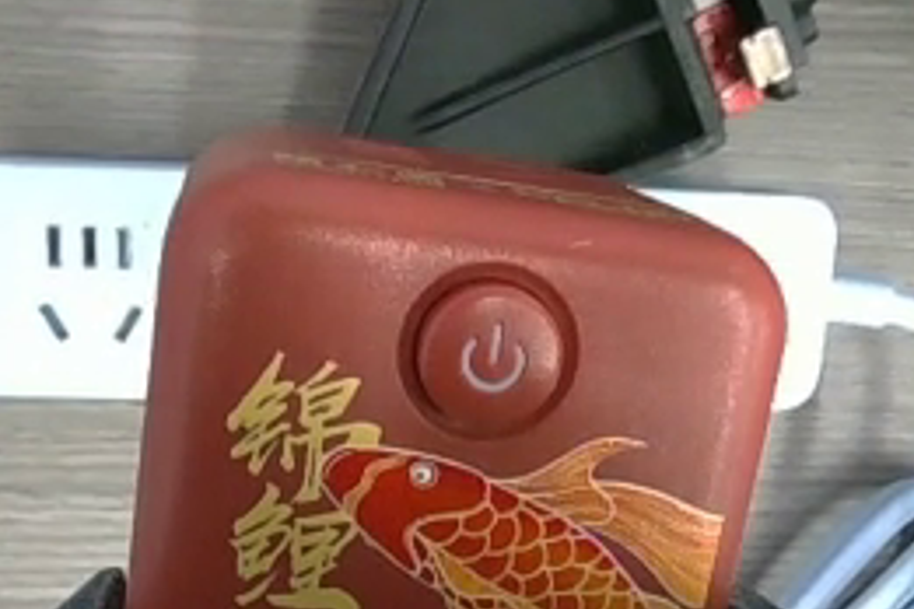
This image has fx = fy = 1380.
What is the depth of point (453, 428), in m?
0.122
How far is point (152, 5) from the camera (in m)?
0.286
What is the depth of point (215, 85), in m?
0.291
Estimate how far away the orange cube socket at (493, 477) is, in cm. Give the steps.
Physical span ~ 5.6 cm
Edges: (144, 434), (748, 510)
Span in the image = sqrt((748 - 144)**2 + (510 - 434)**2) = 609 px
Distance from the camera = focal length * physical span / span in the image = 1380 * 5.6 / 609 = 12.7 cm
